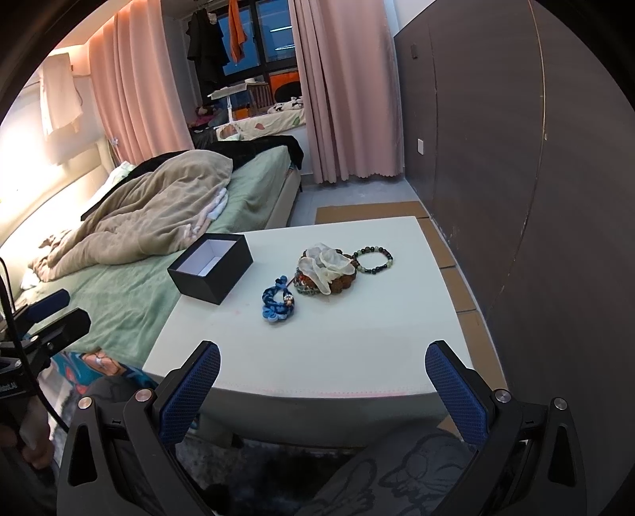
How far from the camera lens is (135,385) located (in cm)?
27.5

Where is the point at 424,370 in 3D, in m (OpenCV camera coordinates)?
(0.111, 0.105, 0.233)

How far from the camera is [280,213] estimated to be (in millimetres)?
1160

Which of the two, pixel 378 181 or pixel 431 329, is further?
pixel 378 181

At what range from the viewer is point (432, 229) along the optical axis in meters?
1.212

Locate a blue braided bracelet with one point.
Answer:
[278, 304]

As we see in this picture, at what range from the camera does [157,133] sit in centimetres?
155.8

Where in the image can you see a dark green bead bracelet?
(373, 260)

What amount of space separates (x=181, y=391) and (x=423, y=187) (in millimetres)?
1596

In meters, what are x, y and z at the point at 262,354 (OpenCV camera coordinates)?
(-0.073, 0.101, 0.288)

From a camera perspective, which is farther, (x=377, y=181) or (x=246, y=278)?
(x=377, y=181)

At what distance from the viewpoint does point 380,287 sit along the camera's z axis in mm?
345

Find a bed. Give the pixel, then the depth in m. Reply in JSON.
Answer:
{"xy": [131, 286], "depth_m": 0.452}

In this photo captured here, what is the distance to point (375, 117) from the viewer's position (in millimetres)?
1445

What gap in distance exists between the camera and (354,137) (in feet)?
5.126

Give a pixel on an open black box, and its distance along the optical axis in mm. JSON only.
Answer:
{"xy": [211, 273], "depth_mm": 344}

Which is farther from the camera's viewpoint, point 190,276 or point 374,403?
point 190,276

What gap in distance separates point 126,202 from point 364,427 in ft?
3.637

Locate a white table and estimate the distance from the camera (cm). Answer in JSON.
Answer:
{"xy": [357, 349], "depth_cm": 27.4}

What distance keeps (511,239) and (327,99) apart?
1.476 metres

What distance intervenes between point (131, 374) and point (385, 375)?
1.251ft

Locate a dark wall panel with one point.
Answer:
(536,179)

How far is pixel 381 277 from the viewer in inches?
14.20
